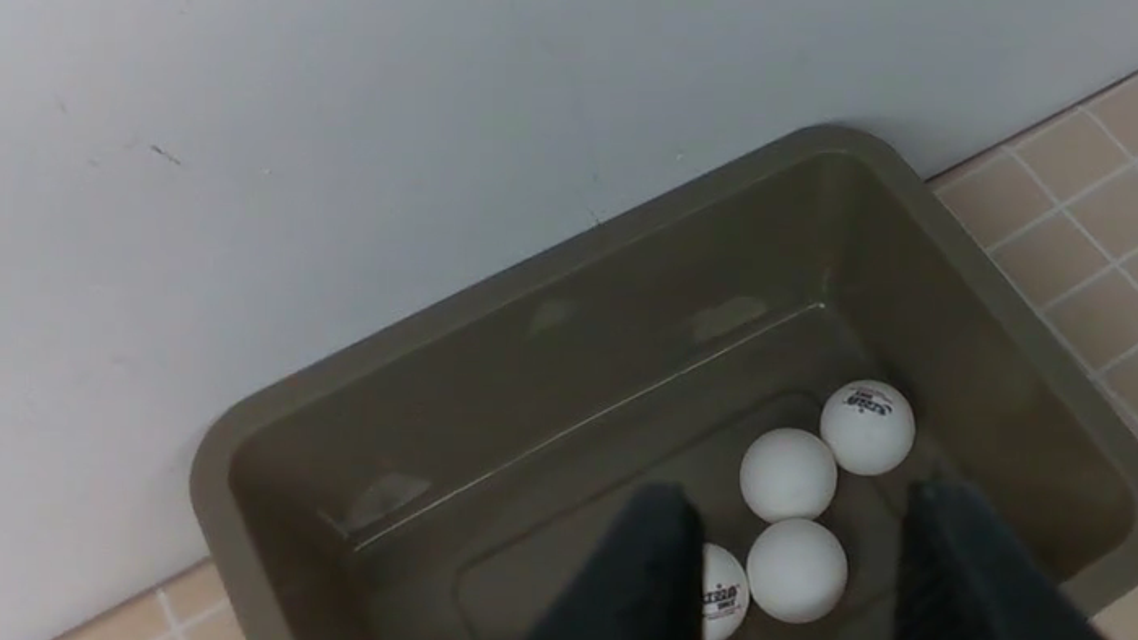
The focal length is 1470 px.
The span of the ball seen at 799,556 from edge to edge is four centimetres.
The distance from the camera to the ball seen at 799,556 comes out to fifty-seven centimetres.
